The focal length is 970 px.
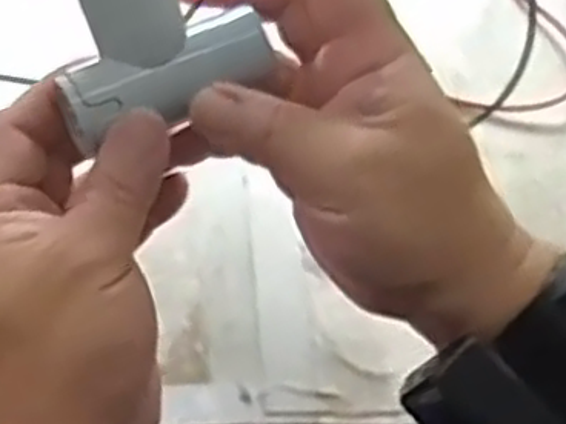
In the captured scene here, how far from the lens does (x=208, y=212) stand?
1.532ft

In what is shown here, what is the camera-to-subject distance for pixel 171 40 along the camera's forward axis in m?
0.35

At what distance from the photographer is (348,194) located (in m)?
0.33

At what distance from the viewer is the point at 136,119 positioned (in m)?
0.33

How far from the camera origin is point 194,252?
457 millimetres

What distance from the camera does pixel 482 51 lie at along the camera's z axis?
1.807 ft

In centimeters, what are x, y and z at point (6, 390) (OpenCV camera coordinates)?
(-9.0, 5.8, 30.6)

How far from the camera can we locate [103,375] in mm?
312

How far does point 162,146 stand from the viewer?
33.8 cm

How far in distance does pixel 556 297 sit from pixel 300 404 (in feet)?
0.46

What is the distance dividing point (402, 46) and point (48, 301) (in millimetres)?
155

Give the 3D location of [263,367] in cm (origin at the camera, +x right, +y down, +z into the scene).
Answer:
(-1.0, 7.0, 43.6)

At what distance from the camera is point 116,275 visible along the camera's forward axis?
31.9 centimetres

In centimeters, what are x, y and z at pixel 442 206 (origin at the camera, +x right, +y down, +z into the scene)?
(5.1, -0.2, 32.9)

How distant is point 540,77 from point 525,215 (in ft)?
0.29
